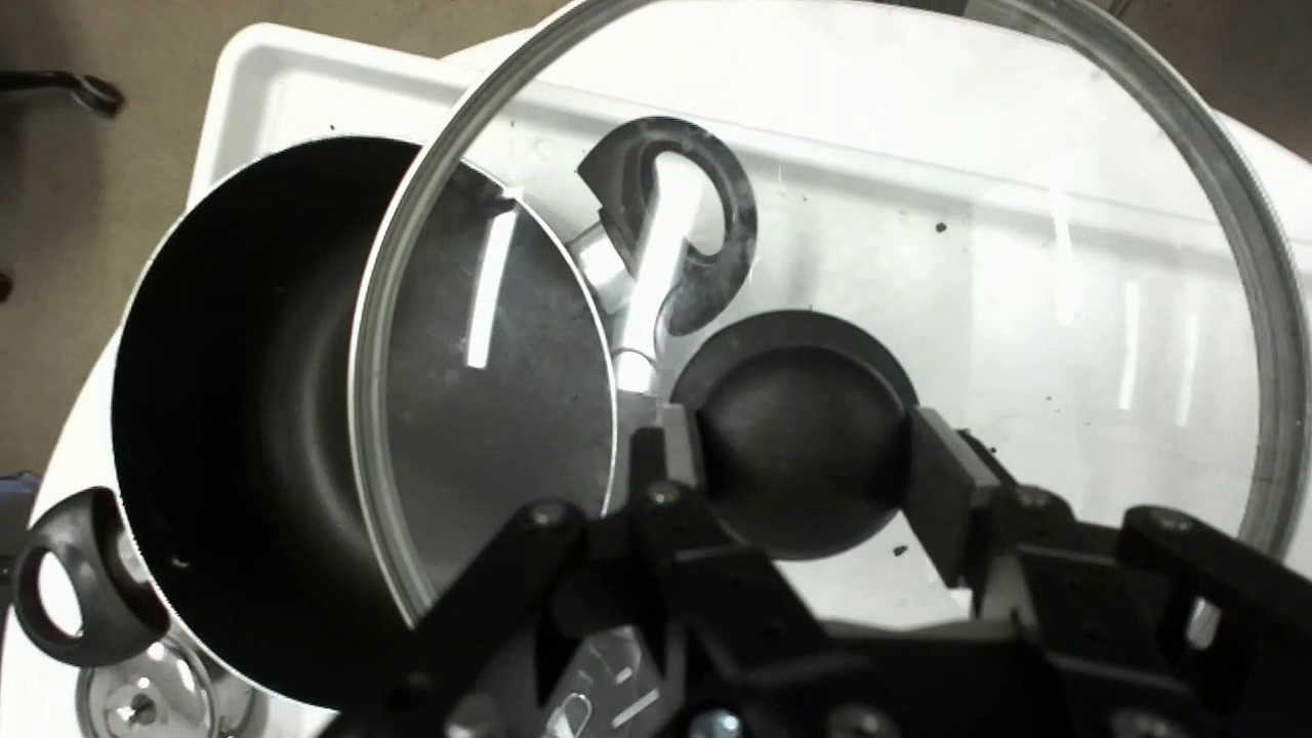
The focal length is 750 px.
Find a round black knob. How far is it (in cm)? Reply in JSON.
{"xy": [800, 436], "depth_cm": 16.0}
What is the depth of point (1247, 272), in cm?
19.1
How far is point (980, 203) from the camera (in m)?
0.35
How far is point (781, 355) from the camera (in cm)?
16.8
